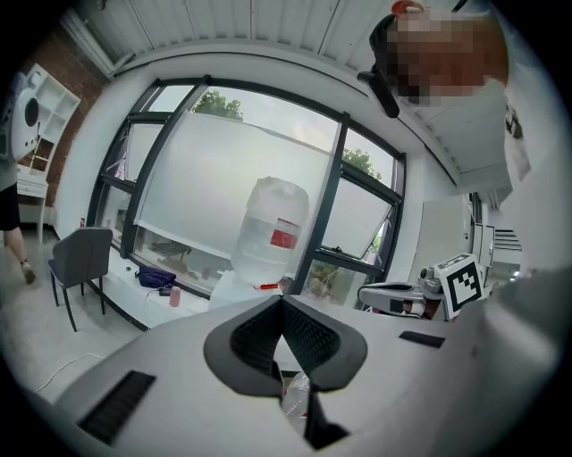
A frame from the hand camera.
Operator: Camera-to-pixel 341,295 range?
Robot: Roughly 131.3 centimeters.
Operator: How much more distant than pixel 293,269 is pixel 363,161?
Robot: Roughly 20.5 centimeters.
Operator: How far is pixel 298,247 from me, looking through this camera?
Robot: Roughly 109.7 centimeters.
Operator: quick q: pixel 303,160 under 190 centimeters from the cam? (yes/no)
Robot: Yes.
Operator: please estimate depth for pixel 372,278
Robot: Roughly 128.1 centimeters.
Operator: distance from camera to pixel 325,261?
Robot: Roughly 111.2 centimeters.
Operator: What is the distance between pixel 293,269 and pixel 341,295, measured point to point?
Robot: Roughly 70.7 centimeters.
